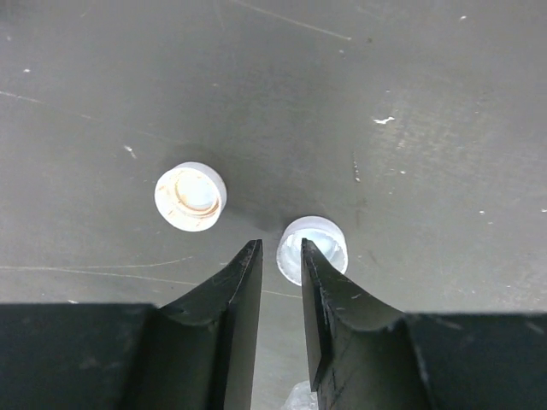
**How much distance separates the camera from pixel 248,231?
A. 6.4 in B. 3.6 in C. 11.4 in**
A.

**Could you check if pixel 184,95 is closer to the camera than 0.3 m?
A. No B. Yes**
B.

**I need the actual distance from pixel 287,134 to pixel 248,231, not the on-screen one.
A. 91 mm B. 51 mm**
B.

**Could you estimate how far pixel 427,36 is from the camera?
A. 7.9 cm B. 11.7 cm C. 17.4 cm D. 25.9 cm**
B.

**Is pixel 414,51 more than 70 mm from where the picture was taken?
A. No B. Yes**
B.

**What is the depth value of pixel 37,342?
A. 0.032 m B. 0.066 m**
A.

